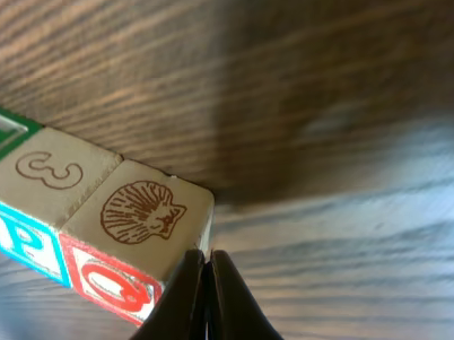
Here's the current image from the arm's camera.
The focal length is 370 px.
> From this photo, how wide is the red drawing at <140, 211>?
0.8 inches
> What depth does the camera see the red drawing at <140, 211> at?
3.8 inches
